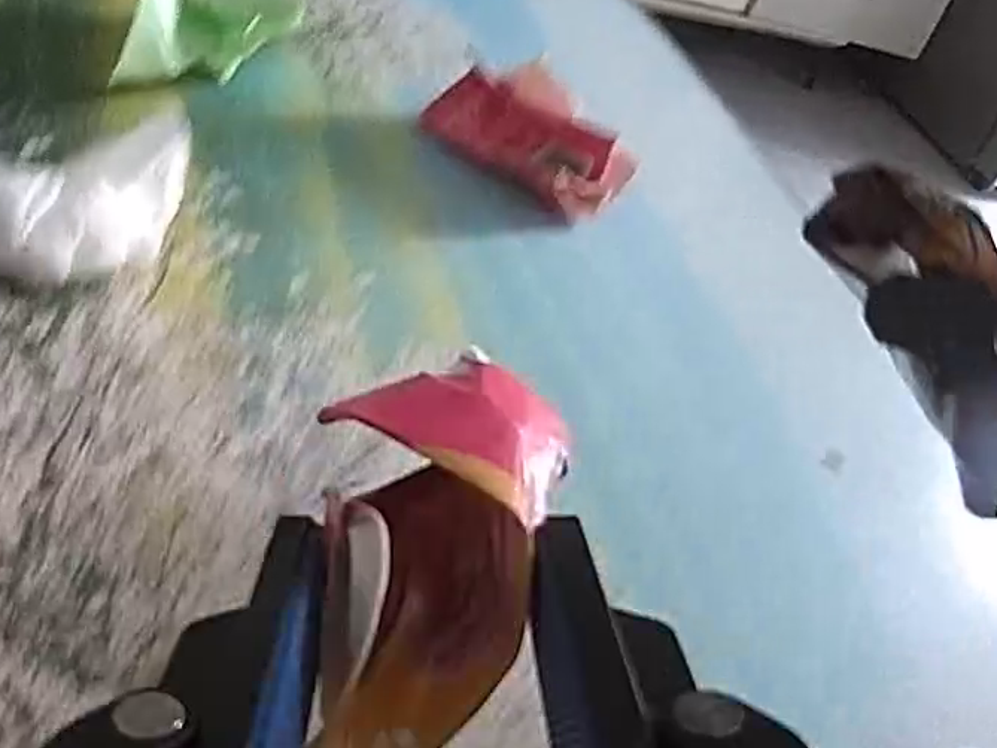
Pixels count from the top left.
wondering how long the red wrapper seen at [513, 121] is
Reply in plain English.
Estimated 73 millimetres.
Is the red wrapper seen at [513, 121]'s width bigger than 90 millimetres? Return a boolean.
false
